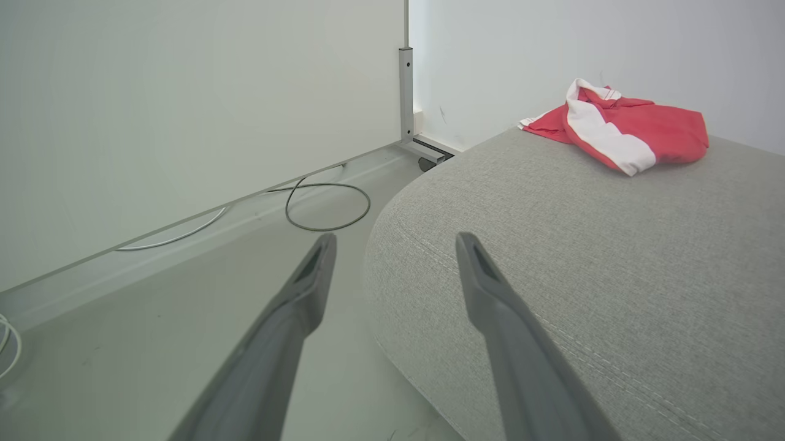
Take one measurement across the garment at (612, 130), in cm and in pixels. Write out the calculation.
Physical span ≈ 19.5 cm
Opposite edges: (547, 112), (704, 155)
Span in pixels = √((704 - 547)² + (155 - 112)²) = 163 px
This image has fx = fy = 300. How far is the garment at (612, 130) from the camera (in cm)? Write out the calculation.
Distance from the camera = focal length · physical span / span in pixels = 300 · 19.5 / 163 = 35.9 cm
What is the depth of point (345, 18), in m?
0.729
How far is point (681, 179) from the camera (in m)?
0.295
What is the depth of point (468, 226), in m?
0.292
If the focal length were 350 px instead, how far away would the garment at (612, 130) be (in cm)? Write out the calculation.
Distance from the camera = focal length · physical span / span in pixels = 350 · 19.5 / 163 = 41.9 cm
